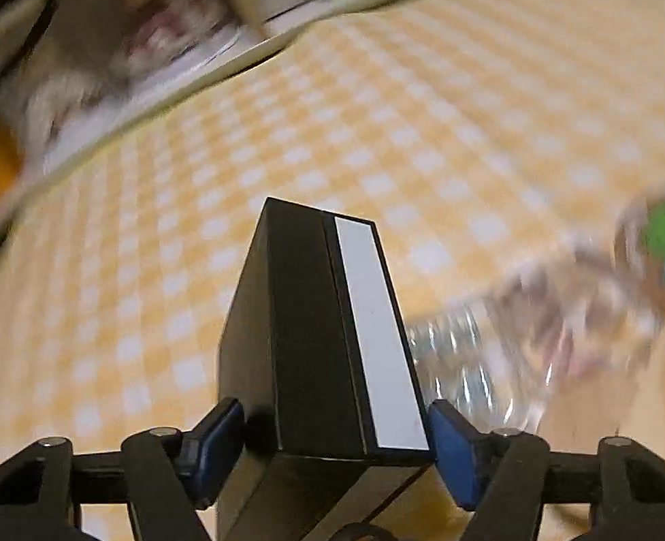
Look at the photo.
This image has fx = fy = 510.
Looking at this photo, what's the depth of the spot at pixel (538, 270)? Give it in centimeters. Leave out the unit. 25.0
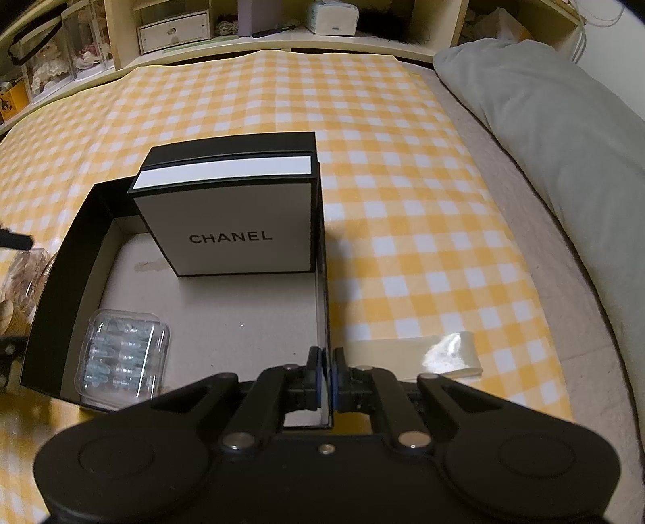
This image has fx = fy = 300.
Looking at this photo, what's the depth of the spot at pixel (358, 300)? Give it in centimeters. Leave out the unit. 21.5
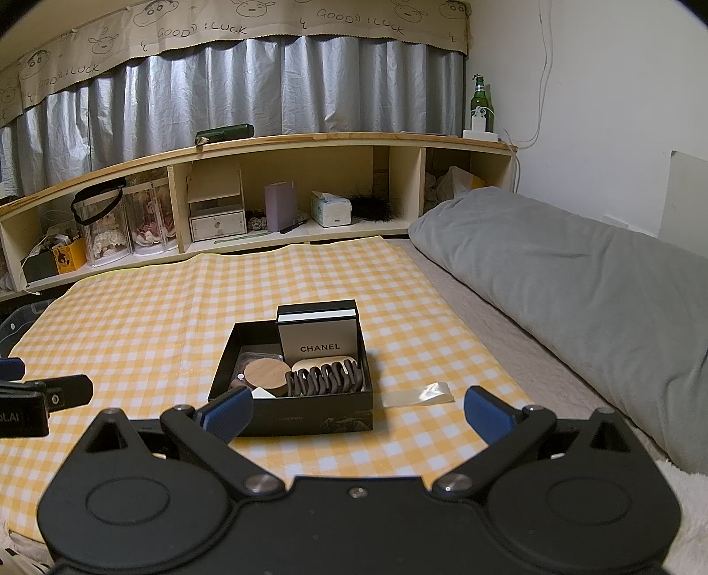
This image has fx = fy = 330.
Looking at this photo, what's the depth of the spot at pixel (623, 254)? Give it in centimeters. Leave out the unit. 46.6
